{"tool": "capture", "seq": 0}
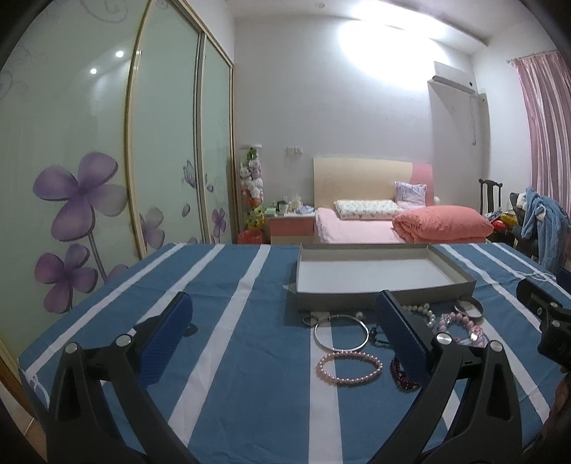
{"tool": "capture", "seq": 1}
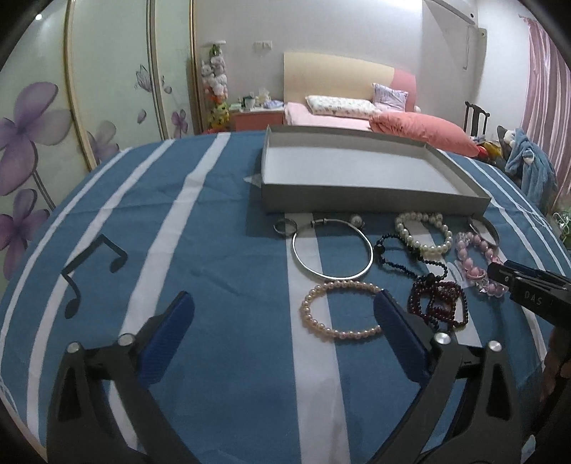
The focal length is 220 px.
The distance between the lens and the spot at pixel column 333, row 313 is 0.14 metres.
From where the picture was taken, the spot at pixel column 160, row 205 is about 0.23 metres away.
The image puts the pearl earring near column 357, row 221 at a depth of 0.20 metres.
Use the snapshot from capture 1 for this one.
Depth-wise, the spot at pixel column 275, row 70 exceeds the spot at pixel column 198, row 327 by 1.58 metres.
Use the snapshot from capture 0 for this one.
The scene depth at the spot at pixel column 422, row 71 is 1.81 metres.
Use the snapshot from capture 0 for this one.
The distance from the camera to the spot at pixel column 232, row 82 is 2.06 metres.
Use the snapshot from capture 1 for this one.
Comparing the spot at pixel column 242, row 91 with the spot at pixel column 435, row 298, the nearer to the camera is the spot at pixel column 435, row 298.
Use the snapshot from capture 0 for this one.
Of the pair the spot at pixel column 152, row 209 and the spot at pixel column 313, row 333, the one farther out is the spot at pixel column 152, row 209.
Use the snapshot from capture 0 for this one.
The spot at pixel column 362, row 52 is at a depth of 1.84 metres.
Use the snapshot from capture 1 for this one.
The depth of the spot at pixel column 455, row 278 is 0.16 metres.
